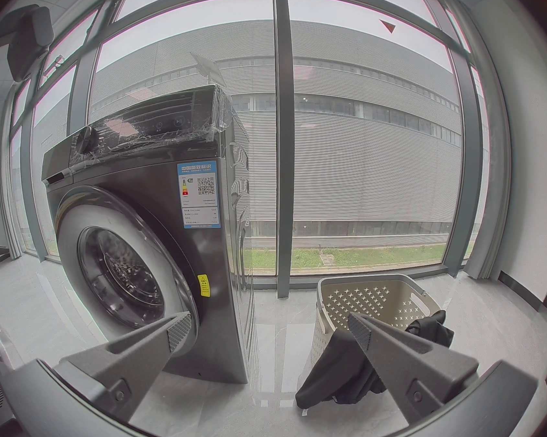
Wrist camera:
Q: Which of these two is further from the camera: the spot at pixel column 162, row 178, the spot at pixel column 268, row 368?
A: spot at pixel column 268, row 368
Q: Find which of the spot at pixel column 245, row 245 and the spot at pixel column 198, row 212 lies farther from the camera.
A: spot at pixel column 245, row 245
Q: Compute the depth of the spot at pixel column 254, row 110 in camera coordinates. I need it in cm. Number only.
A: 78.3
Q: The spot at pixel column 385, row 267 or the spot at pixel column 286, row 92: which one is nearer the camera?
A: spot at pixel column 286, row 92
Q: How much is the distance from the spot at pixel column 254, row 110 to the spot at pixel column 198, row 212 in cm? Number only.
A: 75.6
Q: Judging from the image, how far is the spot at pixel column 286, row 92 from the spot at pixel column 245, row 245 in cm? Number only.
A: 66.7
